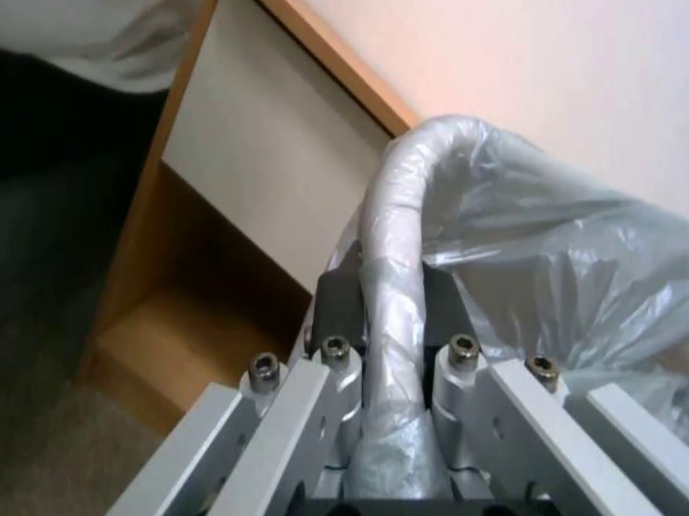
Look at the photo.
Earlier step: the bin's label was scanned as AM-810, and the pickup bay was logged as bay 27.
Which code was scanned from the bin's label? The label was scanned as AM-810.
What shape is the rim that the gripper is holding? It is a rounded, curved rim that bends like an arch.
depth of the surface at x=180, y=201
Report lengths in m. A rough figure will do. 0.45 metres
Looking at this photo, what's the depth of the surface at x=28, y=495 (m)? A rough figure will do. 0.36 metres
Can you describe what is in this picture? A metal robot gripper is holding the rim of a bin lined with a plastic bag, next to a wooden cabinet with a pale drawer front and an open shelf.
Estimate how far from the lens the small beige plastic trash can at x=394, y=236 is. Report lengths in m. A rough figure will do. 0.11 metres
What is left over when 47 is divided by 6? The remainder is 5.
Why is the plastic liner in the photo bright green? The plastic liner isn't green; it is clear and slightly whitish.
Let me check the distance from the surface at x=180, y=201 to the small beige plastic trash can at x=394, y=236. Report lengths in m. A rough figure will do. 0.41 metres
